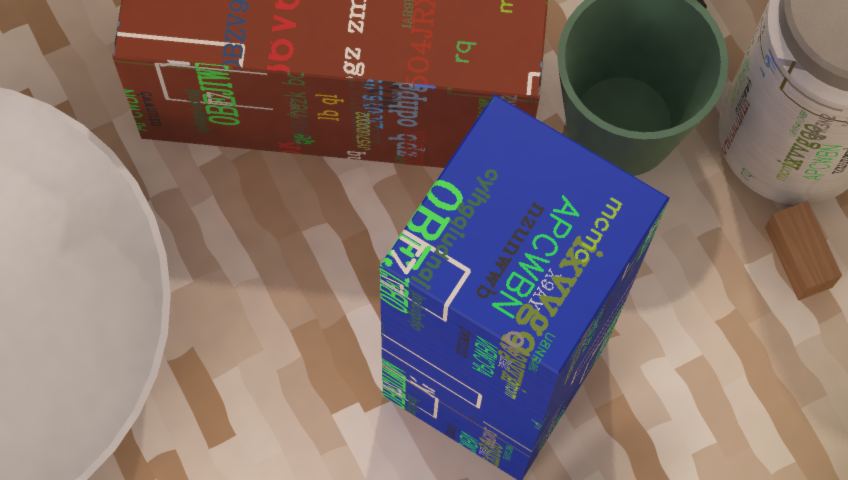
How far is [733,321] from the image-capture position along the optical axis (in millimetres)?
835

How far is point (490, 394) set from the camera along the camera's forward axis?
2.315 feet

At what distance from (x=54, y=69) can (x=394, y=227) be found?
167 mm

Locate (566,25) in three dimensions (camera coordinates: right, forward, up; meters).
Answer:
(0.058, 0.792, 0.087)

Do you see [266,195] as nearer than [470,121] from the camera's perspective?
No

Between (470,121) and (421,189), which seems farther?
(421,189)

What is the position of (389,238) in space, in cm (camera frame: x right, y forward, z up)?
(-1.5, 84.4, 0.1)

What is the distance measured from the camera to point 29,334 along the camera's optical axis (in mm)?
825

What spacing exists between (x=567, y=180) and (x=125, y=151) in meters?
0.275

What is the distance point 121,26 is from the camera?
77.0cm

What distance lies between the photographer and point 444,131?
80.9cm

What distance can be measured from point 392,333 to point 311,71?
118 millimetres

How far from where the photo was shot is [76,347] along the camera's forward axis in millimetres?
822

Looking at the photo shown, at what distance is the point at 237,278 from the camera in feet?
2.748

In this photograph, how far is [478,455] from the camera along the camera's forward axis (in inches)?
32.09

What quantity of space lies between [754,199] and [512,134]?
23.3cm

